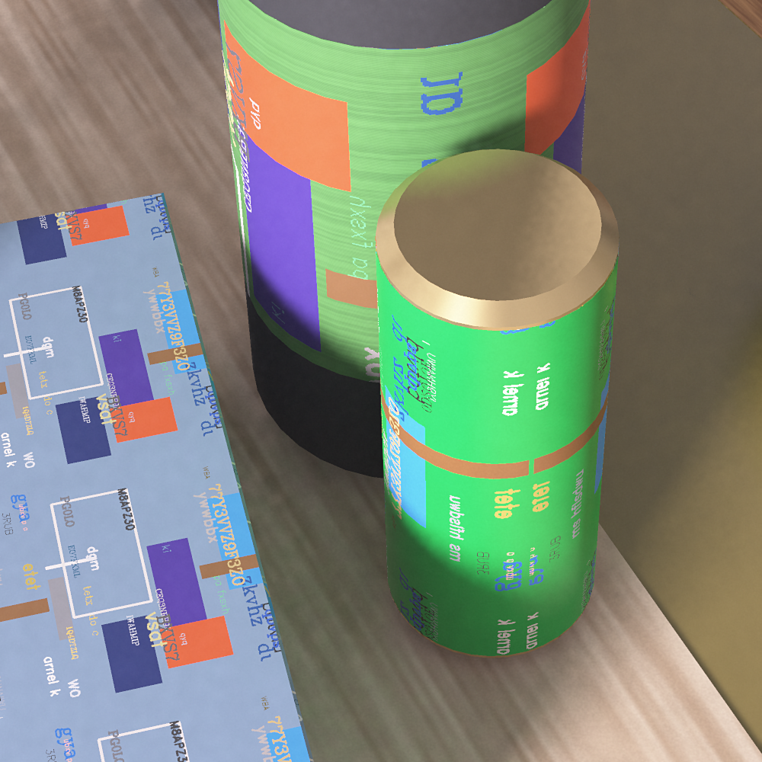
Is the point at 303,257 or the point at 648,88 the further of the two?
the point at 648,88

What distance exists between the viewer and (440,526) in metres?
0.592

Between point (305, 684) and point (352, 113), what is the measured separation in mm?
150

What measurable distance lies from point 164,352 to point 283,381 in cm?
6.4

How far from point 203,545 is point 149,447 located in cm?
3.1

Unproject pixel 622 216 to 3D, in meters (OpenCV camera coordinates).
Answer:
(0.070, -0.048, 0.730)

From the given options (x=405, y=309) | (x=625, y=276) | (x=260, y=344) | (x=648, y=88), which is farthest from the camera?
(x=648, y=88)

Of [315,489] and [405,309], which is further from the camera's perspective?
[315,489]

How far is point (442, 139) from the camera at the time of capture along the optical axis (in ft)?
1.879

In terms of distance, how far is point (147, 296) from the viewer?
616 mm

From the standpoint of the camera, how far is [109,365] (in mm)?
602

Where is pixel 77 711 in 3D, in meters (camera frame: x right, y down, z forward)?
(-0.065, 0.071, 0.541)

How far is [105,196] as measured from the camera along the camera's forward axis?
0.739 metres

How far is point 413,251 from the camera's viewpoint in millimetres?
540

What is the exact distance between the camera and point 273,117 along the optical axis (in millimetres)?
583

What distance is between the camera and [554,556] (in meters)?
0.602

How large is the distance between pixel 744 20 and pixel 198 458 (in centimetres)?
156.3
